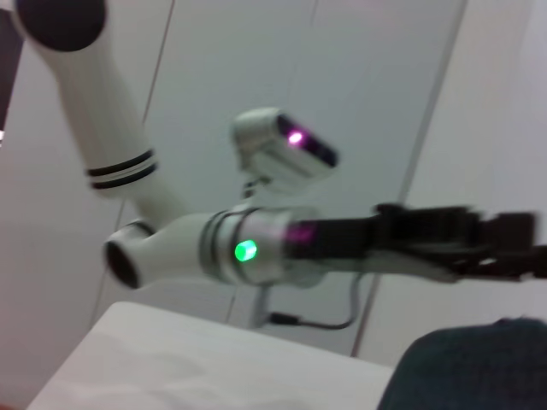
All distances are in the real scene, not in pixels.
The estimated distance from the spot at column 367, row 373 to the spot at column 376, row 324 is 0.60 metres.
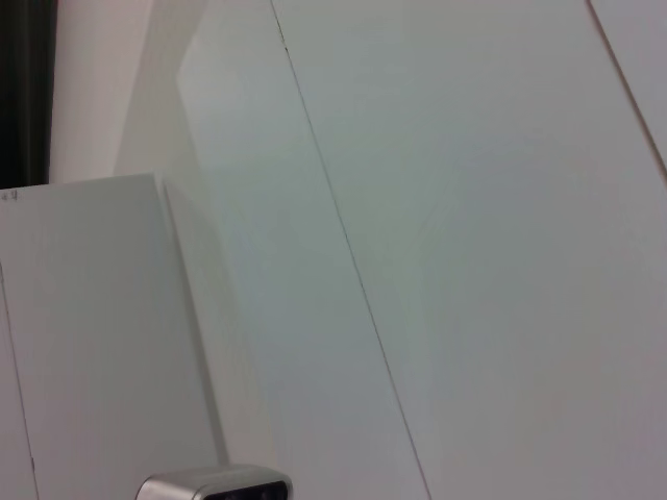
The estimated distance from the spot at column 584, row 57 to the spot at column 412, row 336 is 0.34 metres.
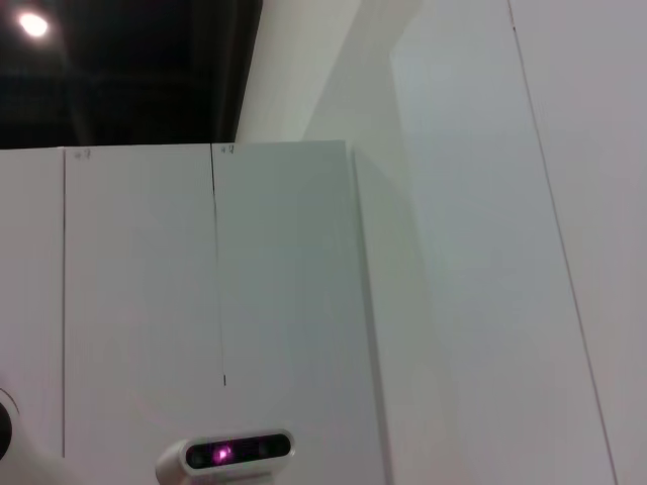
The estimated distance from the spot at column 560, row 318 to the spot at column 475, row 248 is 0.21 metres.
